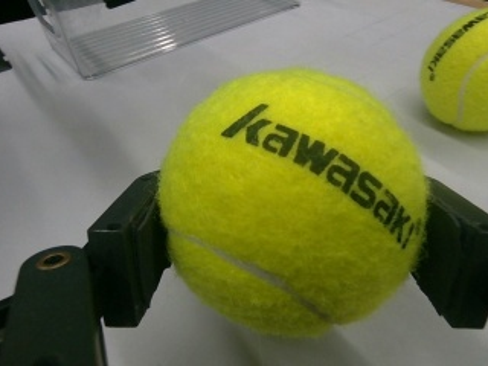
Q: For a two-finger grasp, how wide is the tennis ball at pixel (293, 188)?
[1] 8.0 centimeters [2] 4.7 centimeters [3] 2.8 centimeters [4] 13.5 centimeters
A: 2
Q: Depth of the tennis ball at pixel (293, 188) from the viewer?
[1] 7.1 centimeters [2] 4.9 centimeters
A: 2
